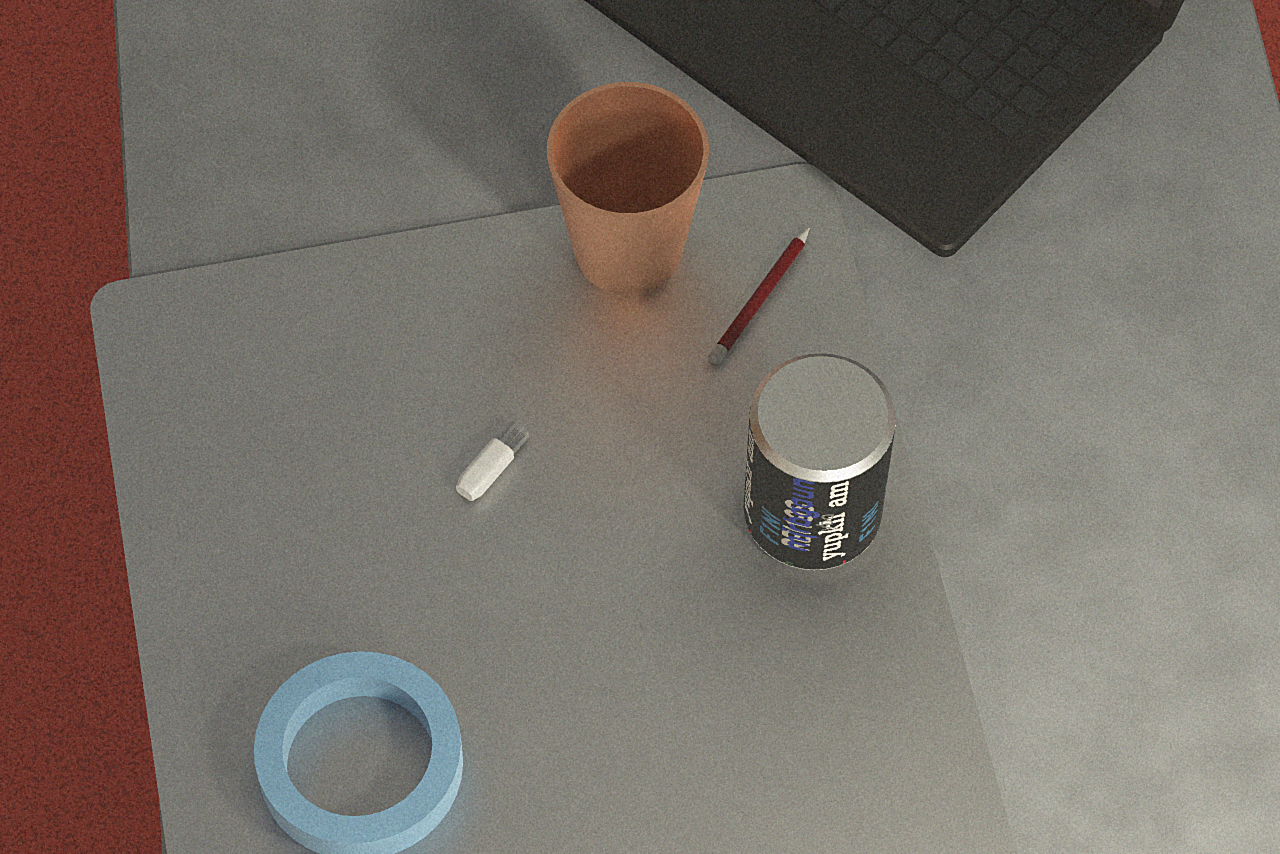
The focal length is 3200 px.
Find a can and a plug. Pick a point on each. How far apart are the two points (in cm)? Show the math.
Can: at (818, 460), depth ≈ 160.5 cm
Plug: at (491, 461), depth ≈ 171.5 cm
Gap across the image ≈ 16.9 cm
Depth gap = 171.5 − 160.5 = 11.0 cm
Straight-line distance = √(gap across the image² + depth gap²) = √(16.9² + 11.0²) = 20.2 cm
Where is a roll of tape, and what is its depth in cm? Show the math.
Position in the image: (331, 688)
Opposite edges: (254, 752), (461, 752)
Apparent size = 461 − 254 = 207 px
Actual size ≈ 10.5 cm
Distance from the camera = focal length × actual size / apparent size = 3200 × 10.5 / 207 = 162.3 cm
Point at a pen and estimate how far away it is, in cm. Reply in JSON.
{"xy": [758, 298], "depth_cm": 176.9}
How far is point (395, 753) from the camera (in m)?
1.648
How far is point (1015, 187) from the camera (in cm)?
180.6
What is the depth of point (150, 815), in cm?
246.9
